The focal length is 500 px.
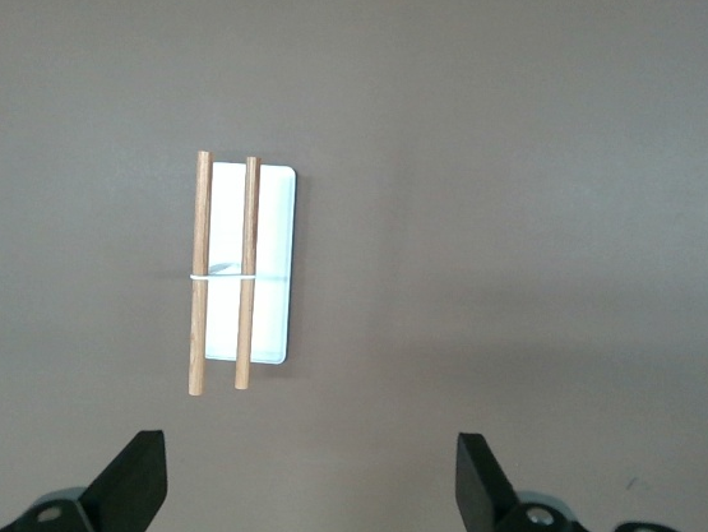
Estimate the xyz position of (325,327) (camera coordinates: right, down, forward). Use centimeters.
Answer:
(-3.5, 7.6, 60.8)

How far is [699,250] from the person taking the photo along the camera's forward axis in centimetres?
59.7

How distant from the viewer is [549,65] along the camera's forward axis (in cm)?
58.3

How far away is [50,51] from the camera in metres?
0.588

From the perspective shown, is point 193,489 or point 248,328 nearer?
point 248,328

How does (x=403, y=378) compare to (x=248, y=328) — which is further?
(x=403, y=378)

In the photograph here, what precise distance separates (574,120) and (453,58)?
16.0 cm

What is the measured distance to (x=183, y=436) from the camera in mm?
620

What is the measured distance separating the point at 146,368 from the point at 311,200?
0.974 feet

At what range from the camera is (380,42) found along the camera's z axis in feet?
1.913

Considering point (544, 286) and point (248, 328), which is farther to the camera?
point (544, 286)

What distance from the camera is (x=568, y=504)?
621mm

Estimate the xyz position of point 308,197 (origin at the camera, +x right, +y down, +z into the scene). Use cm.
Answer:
(-5.6, -8.3, 59.6)

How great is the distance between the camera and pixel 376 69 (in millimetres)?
585

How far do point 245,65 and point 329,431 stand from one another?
0.458m

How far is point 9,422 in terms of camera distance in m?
0.620

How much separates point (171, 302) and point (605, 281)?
1.740 ft

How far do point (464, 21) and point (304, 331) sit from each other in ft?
1.354

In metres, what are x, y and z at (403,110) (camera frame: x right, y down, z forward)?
(0.058, -0.184, 0.588)

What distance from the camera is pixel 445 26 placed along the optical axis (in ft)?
1.907

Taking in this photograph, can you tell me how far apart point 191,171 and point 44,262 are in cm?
22.1
